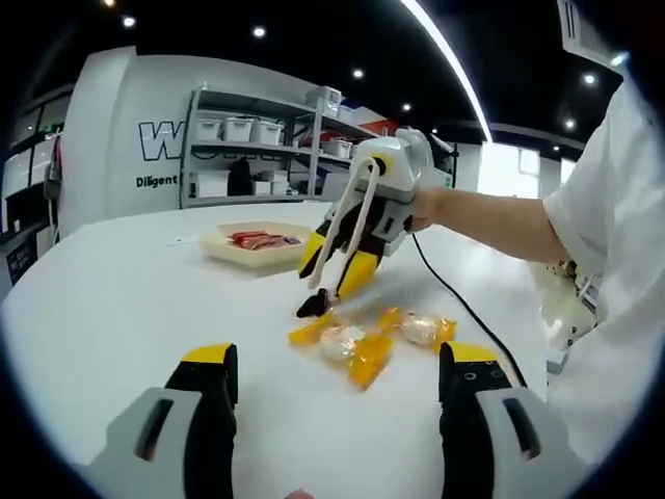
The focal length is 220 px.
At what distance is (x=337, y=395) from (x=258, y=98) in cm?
249.1

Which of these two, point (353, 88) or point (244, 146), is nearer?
point (244, 146)

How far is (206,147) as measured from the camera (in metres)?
1.68

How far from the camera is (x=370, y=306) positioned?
0.24m

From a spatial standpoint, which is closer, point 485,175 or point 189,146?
point 189,146

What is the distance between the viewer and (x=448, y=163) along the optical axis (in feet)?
5.99

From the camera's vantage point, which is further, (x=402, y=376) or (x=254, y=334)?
(x=254, y=334)

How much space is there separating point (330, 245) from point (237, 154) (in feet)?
8.88

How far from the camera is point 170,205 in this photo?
1921 mm

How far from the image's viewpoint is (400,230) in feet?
0.72

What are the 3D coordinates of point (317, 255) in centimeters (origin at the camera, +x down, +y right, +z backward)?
(0.4, -1.9, -21.9)

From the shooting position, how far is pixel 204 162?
2.08 metres

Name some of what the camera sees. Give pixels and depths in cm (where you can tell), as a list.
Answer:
- beige container [255, 255]: 28.4 cm
- black cable [468, 312]

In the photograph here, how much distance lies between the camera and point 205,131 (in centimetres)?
160.9

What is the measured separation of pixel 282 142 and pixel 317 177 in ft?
2.30

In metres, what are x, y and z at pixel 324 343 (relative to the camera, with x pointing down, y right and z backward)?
(0.073, -0.010, -0.163)

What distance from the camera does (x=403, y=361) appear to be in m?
0.15

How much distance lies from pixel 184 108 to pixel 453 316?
2930 mm
